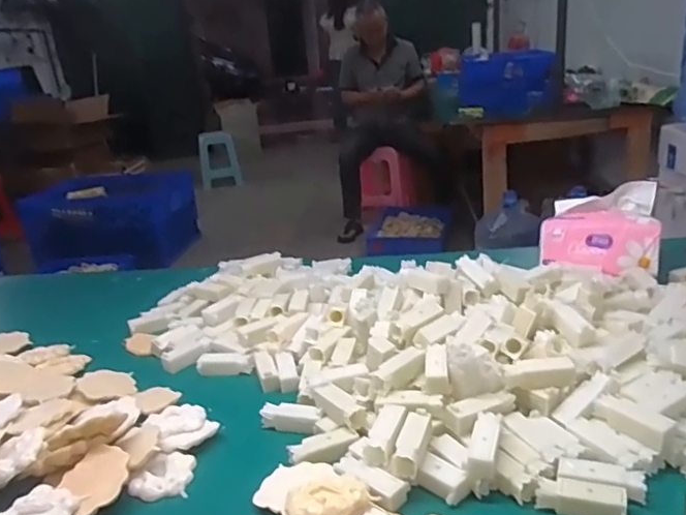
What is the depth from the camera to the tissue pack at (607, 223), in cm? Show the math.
Edge pixels: (540, 228), (662, 228)
True size parallel to the image plane ~ 16.1 cm
Apparent size = 662 - 540 = 122 px
Focal length ~ 600 px
Distance = focal length * true size / apparent size = 600 * 16.1 / 122 = 79.2 cm
